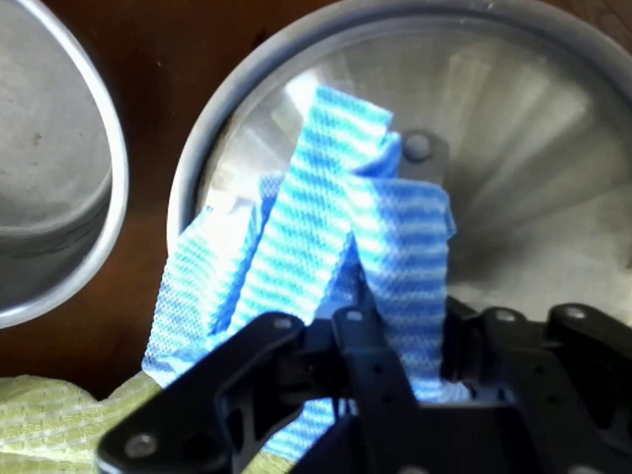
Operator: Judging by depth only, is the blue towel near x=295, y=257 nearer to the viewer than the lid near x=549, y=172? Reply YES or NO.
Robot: YES
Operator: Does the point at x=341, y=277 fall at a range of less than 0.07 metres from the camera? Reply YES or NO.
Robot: NO
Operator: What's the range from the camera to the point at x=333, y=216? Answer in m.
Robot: 0.152 metres
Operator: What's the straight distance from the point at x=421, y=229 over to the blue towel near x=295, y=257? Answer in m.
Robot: 0.042 metres
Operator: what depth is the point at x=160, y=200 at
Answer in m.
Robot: 0.279 metres
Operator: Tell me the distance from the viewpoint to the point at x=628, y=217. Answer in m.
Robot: 0.192 metres
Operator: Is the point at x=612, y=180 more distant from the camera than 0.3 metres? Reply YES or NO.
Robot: NO
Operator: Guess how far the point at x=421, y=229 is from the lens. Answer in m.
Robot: 0.137 metres
